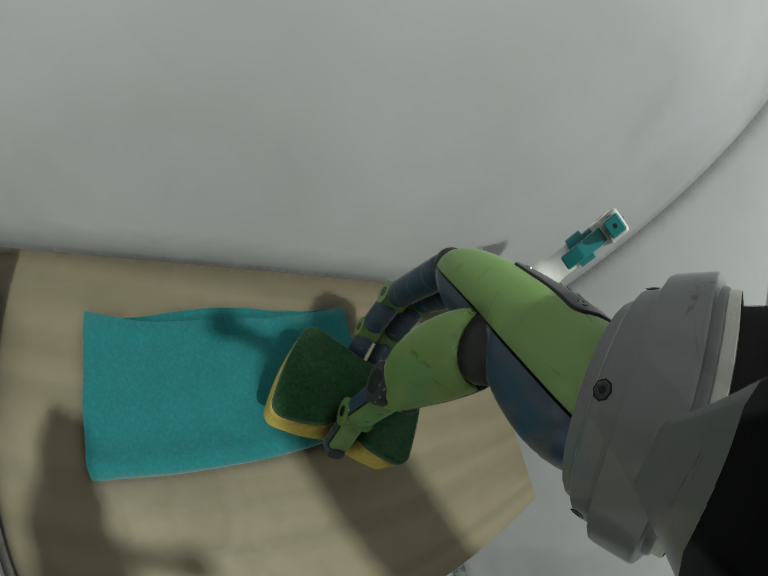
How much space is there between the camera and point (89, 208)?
14.3cm

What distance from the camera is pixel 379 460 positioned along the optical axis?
0.524 feet

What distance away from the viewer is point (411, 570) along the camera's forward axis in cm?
18.2

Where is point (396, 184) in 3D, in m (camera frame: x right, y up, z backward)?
(0.011, 0.092, -0.246)

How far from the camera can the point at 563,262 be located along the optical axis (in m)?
0.225

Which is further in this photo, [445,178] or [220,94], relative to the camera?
[445,178]

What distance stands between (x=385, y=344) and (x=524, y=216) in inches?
10.65

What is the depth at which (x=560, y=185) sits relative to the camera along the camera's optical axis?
0.993ft

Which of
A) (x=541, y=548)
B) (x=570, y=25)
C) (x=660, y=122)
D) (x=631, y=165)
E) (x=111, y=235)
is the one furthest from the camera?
(x=541, y=548)

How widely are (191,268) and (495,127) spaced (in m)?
0.311

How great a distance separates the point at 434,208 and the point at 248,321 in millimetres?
212

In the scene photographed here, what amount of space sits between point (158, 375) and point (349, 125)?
0.777 ft

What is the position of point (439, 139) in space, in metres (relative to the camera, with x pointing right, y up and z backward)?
(0.045, 0.121, -0.213)

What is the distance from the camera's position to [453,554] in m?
0.210

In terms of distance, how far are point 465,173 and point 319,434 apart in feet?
0.821

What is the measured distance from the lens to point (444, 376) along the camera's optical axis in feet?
0.271

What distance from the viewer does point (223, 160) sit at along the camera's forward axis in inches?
6.77

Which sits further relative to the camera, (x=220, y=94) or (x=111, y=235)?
(x=111, y=235)

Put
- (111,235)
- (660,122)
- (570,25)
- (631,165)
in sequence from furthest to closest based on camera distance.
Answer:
(631,165)
(660,122)
(111,235)
(570,25)

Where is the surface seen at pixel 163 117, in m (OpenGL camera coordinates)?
(-0.141, 0.109, -0.124)

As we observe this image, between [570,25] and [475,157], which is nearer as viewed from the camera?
[570,25]

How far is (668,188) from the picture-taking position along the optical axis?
14.87 inches

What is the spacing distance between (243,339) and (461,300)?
0.204 meters
